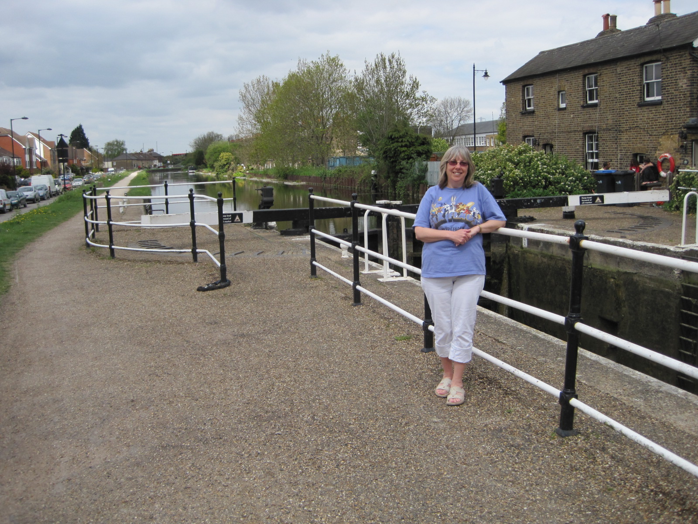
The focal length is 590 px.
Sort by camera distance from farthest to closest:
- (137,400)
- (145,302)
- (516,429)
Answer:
1. (145,302)
2. (137,400)
3. (516,429)

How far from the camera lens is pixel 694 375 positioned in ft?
8.53

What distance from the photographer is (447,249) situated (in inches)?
154

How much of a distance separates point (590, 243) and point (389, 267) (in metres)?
5.99

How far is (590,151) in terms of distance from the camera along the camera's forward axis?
27.9 metres

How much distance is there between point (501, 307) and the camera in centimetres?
1291

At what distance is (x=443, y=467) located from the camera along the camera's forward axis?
10.7 feet

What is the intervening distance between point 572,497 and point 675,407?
4.31ft

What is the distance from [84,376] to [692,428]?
451 centimetres

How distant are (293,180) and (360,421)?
6348 cm

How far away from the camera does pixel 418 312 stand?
6512mm

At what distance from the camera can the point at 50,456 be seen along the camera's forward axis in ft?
11.9

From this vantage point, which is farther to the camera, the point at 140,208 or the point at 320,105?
the point at 320,105

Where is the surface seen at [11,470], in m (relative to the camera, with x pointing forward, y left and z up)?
(3.46, 1.97, -1.21)

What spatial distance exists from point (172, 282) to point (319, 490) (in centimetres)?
625

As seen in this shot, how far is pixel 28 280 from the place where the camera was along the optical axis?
9.55m

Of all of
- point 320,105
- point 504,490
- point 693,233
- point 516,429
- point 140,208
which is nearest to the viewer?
point 504,490

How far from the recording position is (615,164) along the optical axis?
26062mm

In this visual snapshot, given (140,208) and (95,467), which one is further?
(140,208)

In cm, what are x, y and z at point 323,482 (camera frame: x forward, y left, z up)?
(319, 14, -118)

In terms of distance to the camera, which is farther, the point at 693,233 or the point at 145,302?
the point at 693,233

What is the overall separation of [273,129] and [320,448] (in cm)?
5635

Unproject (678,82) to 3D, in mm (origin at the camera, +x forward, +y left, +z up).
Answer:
(22672, -12615, 6871)
